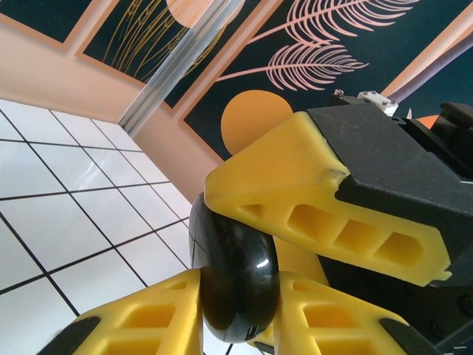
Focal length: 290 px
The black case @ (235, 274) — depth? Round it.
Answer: Looks like 7 cm.
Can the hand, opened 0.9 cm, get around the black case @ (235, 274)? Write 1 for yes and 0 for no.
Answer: 0
